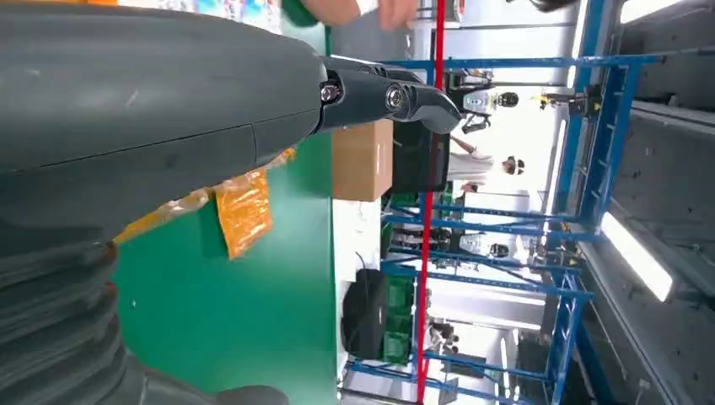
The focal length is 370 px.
Depth estimate for point (319,29), please.
[a] 83.9 centimetres
[b] 177.0 centimetres
a
Depth estimate for point (271,380), please.
[a] 79.6 centimetres
[b] 16.4 centimetres
[c] 27.8 centimetres
[d] 47.0 centimetres
a
Now find how far point (319,29) is from point (271,380).
[a] 118.8 centimetres
[b] 177.4 centimetres
[c] 79.5 centimetres
c
